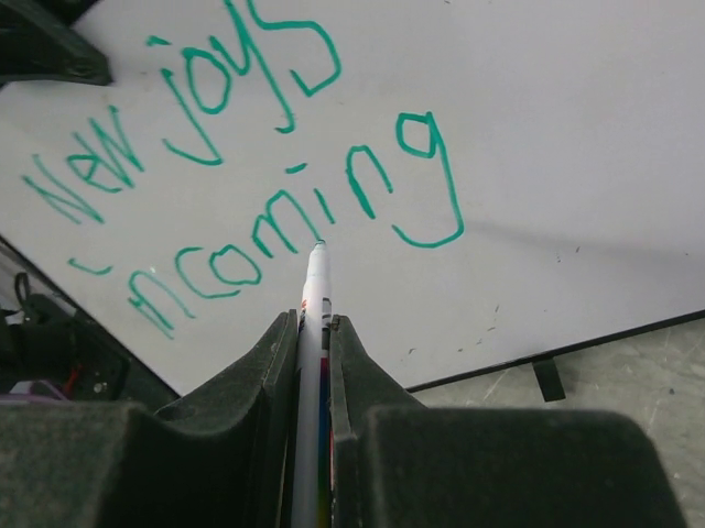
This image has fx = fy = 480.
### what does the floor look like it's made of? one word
concrete

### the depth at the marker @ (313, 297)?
Approximately 0.153 metres.

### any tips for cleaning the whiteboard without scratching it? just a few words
wipe gently with something soft

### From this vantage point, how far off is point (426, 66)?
Approximately 0.208 metres.

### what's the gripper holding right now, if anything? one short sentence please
it's holding a white marker with a green tip.

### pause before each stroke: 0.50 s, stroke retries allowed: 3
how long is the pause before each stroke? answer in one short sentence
the pause before each stroke is 0.50 s.

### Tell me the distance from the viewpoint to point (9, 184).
Approximately 0.275 metres.

